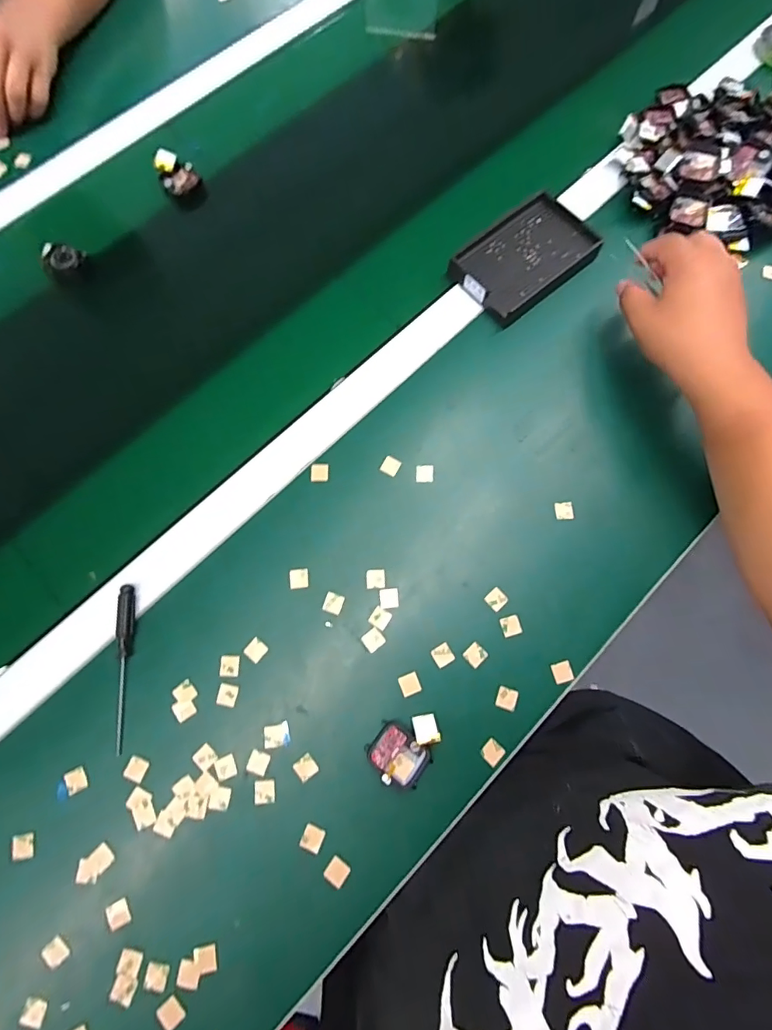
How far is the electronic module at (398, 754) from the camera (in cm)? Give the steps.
Edges: (372, 741), (420, 776)
Physical span parallel to the image plane ~ 4.7 cm
Apparent span = sqrt((420 - 372)**2 + (776 - 741)**2) = 59 px
Focal length ~ 470 px
Distance from the camera = focal length * physical span / apparent span = 470 * 4.7 / 59 = 37.4 cm
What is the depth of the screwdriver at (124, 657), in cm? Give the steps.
Edges: (128, 584), (118, 756)
Physical span parallel to the image plane ~ 14.1 cm
Apparent span = sqrt((128 - 118)**2 + (756 - 584)**2) = 172 px
Distance from the camera = focal length * physical span / apparent span = 470 * 14.1 / 172 = 38.5 cm
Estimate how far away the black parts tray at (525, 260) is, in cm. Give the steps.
Edges: (471, 298), (577, 217)
Physical span parallel to the image plane ~ 13.8 cm
Apparent span = sqrt((577 - 471)**2 + (298 - 217)**2) = 133 px
Distance from the camera = focal length * physical span / apparent span = 470 * 13.8 / 133 = 48.8 cm
